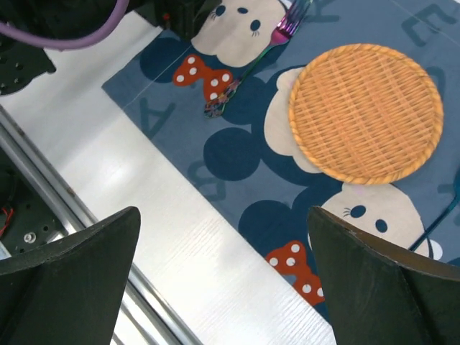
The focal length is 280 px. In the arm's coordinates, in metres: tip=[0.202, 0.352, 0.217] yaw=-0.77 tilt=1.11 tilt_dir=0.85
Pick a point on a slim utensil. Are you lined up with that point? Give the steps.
Slim utensil: pixel (286, 28)
Spot straight below the gripper: (239, 229)
Gap right in the image ~ 0.066 m
Gap up in the image ~ 0.269 m
Image right, in the arm's axes = (cos(yaw), sin(yaw)) = (cos(-0.77), sin(-0.77)) = (0.718, -0.696)
Image up, in the arm's axes = (-sin(yaw), cos(yaw)) = (0.696, 0.718)
Move = gap right * image right + gap up * image up = 0.066 * (0.718, -0.696) + 0.269 * (0.696, 0.718) = (0.235, 0.147) m
Target = tip + move = (0.202, 0.352) + (0.235, 0.147) = (0.437, 0.499) m
Distance to move = sqrt(0.235**2 + 0.147**2) = 0.277 m
Lined up (within 0.02 m)? 0.277 >= 0.02, so no
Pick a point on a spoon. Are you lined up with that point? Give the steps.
Spoon: pixel (456, 200)
Spot straight below the gripper: (239, 229)
Gap right in the image ~ 0.252 m
Gap up in the image ~ 0.031 m
Image right, in the arm's axes = (cos(yaw), sin(yaw)) = (cos(-0.77), sin(-0.77)) = (0.718, -0.696)
Image up, in the arm's axes = (-sin(yaw), cos(yaw)) = (0.696, 0.718)
Move = gap right * image right + gap up * image up = 0.252 * (0.718, -0.696) + 0.031 * (0.696, 0.718) = (0.203, -0.153) m
Target = tip + move = (0.202, 0.352) + (0.203, -0.153) = (0.405, 0.199) m
Distance to move = sqrt(0.203**2 + (-0.153)**2) = 0.254 m
Lined up (within 0.02 m)? 0.254 >= 0.02, so no
